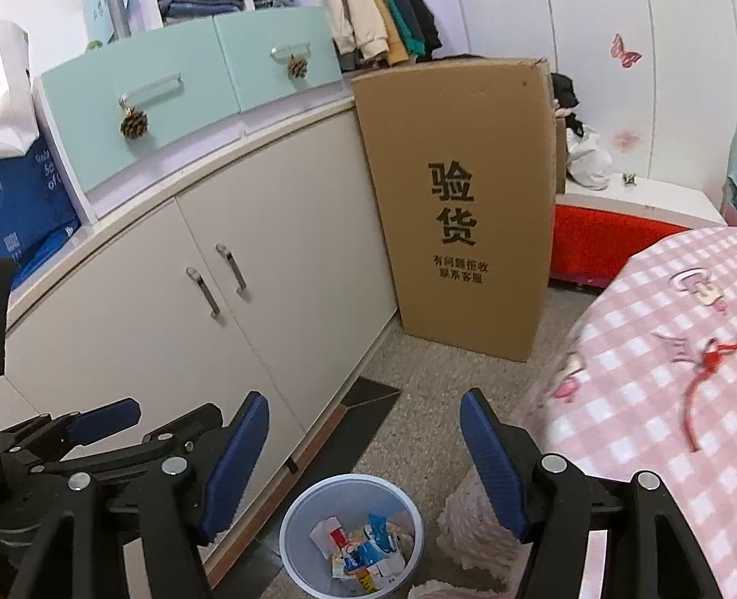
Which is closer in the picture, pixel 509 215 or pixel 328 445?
pixel 509 215

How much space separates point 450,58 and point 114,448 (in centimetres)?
140.3

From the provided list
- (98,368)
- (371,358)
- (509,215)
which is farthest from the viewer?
(371,358)

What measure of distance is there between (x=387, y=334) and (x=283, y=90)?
828mm

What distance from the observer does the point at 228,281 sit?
589 millimetres

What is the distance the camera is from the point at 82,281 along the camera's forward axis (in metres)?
0.359

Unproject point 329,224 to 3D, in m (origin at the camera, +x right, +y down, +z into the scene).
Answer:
(-0.090, -0.173, 0.792)

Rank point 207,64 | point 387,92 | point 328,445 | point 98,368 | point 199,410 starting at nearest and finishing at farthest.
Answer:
point 199,410, point 98,368, point 207,64, point 387,92, point 328,445

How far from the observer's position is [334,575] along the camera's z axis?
571 mm

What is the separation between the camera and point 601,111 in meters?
0.948

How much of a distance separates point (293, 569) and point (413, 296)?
31.79 inches

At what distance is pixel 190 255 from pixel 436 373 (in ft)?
2.553

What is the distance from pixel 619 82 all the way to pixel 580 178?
44.3 centimetres

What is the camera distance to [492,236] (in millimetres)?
799

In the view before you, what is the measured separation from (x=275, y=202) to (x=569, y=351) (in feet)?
1.952

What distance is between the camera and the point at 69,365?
13.82 inches

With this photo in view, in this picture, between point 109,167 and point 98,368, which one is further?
point 109,167

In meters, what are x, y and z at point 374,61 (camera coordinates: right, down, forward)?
(0.020, -0.698, 0.859)

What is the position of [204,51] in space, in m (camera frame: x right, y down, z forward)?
(-0.314, -0.482, 0.497)

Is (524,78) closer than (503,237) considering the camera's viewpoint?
Yes

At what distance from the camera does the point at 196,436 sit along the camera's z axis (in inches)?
5.61

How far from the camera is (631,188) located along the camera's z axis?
0.927 m

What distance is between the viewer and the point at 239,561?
2.185 feet
